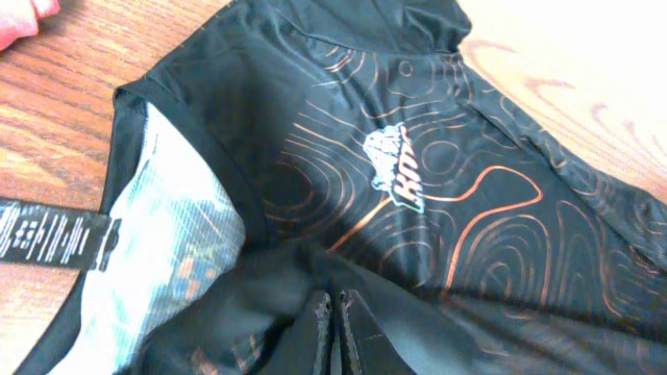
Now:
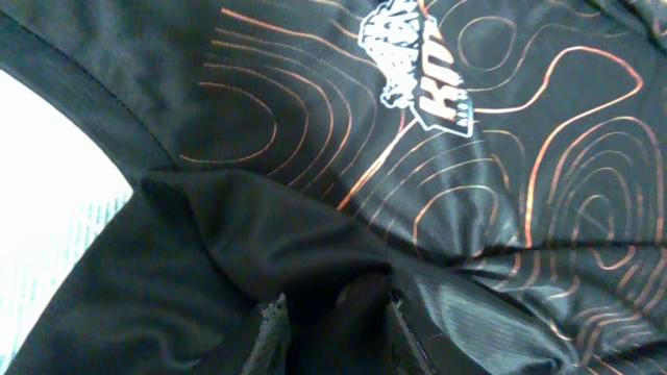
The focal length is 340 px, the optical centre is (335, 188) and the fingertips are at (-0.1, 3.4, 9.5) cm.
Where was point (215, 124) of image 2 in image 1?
[281, 185]
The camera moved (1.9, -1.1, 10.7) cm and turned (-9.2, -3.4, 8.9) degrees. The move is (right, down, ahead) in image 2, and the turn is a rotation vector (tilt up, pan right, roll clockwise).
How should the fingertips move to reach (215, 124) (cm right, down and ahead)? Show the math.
Same point in image 1: (281, 185)
Lens distortion: small
Corrected for the turn = (281, 185) rotated by (9.2, 3.4, -8.9) degrees = (297, 137)
Parallax in x = 297 - 215 = 82 px
Pixels from centre = 297 - 335 = -38 px
Depth = (focal length * move right - pixels from centre * move ahead) / parallax = (340 * 1.9 - (-38) * 10.7) / 82 = (646 - (-406.6)) / 82 = 1052.6 / 82 = 12.8 cm
Right of the camera = (x - centre x) * depth / focal length = (215 - 335) * 12.8 / 340 = -4.5 cm
Down from the camera = (y - centre y) * depth / focal length = (124 - 188) * 12.8 / 340 = -2.4 cm
Offset = (right, down, depth) - fingertips = (-4.5, -2.4, 12.8) - (-0.1, 3.4, 9.5) = (-4.4, -5.8, 3.3) cm
Would the fingertips close on that exact spot? no
